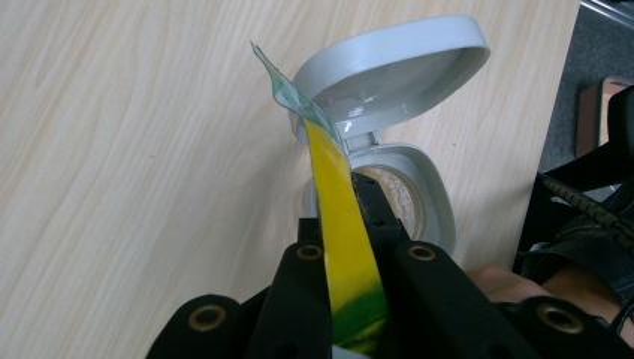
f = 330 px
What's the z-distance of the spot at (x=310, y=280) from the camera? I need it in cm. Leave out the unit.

6.8

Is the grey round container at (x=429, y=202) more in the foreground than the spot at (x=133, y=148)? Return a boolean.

true

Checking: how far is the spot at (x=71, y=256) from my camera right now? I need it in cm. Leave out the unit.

24.4

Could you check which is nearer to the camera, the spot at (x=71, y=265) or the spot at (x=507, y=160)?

spot at (x=71, y=265)

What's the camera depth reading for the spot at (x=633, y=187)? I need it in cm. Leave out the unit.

26.3

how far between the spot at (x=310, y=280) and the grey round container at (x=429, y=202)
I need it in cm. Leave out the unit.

13.5

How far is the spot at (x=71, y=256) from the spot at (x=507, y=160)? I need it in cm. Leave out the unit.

37.3

